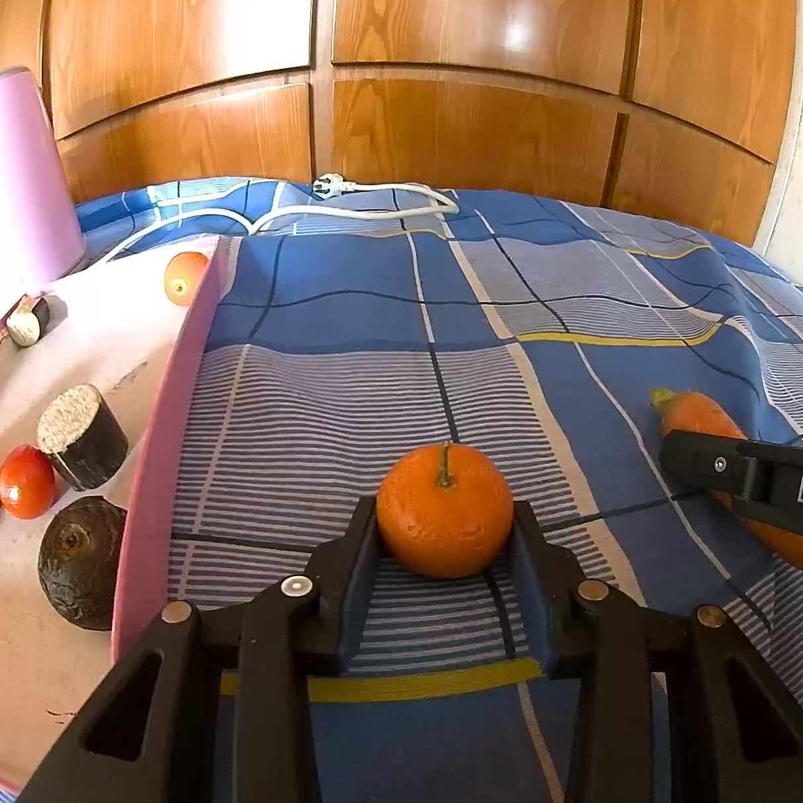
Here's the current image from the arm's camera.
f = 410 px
Jaw opening for the tangerine at x=446, y=505 (meters)? Approximately 0.036 metres
how far between the tangerine at x=446, y=505 and the blue checked sheet at x=519, y=327
Answer in meters. Approximately 0.151 metres
Out of the tangerine at x=446, y=505 and the blue checked sheet at x=519, y=327, which is closer in? The tangerine
